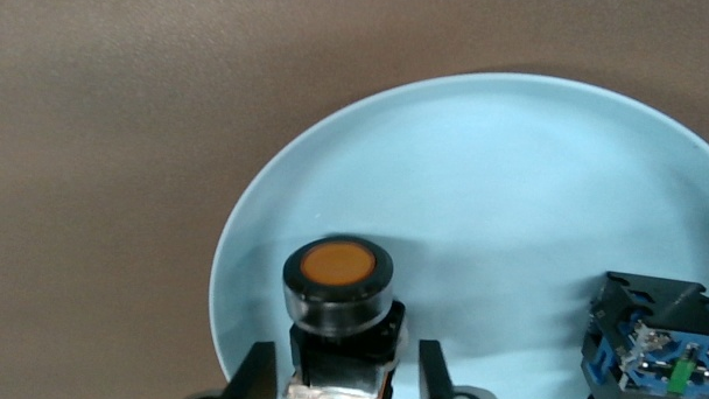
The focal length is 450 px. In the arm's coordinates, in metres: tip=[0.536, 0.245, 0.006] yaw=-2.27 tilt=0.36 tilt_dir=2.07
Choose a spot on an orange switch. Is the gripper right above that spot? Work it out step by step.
Orange switch: at (337, 342)
Spot straight below the gripper: (348, 365)
Offset right in the image ≈ 0.000 m
Offset up in the image ≈ 0.022 m
Image right, in the arm's axes = (cos(yaw), sin(yaw)) = (cos(-2.27), sin(-2.27)) = (-0.644, -0.765)
Image up, in the arm's axes = (-sin(yaw), cos(yaw)) = (0.765, -0.644)
Move = offset right × image right + offset up × image up = 0.000 × (-0.644, -0.765) + 0.022 × (0.765, -0.644) = (0.017, -0.014) m
Goal = tip + move = (0.536, 0.245) + (0.017, -0.014) = (0.553, 0.231) m
Length of the move = √(0.017² + (-0.014)²) = 0.022 m
Lined up (within 0.02 m)? 0.022 ≥ 0.02, so no
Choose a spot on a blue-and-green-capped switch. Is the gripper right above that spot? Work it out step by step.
Blue-and-green-capped switch: at (665, 363)
Spot straight below the gripper: (348, 365)
Offset right in the image ≈ 0.098 m
Offset up in the image ≈ 0.023 m
Image right, in the arm's axes = (cos(yaw), sin(yaw)) = (cos(-2.27), sin(-2.27)) = (-0.644, -0.765)
Image up, in the arm's axes = (-sin(yaw), cos(yaw)) = (0.765, -0.644)
Move = offset right × image right + offset up × image up = 0.098 × (-0.644, -0.765) + 0.023 × (0.765, -0.644) = (-0.046, -0.090) m
Goal = tip + move = (0.536, 0.245) + (-0.046, -0.090) = (0.490, 0.155) m
Length of the move = √((-0.046)² + (-0.090)²) = 0.101 m
Lined up (within 0.02 m)? 0.101 ≥ 0.02, so no
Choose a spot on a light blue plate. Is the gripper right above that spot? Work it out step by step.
Light blue plate: at (500, 202)
Spot straight below the gripper: (348, 365)
Offset right in the image ≈ 0.050 m
Offset up in the image ≈ 0.062 m
Image right, in the arm's axes = (cos(yaw), sin(yaw)) = (cos(-2.27), sin(-2.27)) = (-0.644, -0.765)
Image up, in the arm's axes = (-sin(yaw), cos(yaw)) = (0.765, -0.644)
Move = offset right × image right + offset up × image up = 0.050 × (-0.644, -0.765) + 0.062 × (0.765, -0.644) = (0.015, -0.078) m
Goal = tip + move = (0.536, 0.245) + (0.015, -0.078) = (0.551, 0.167) m
Length of the move = √(0.015² + (-0.078)²) = 0.079 m
Lined up (within 0.02 m)? 0.079 ≥ 0.02, so no
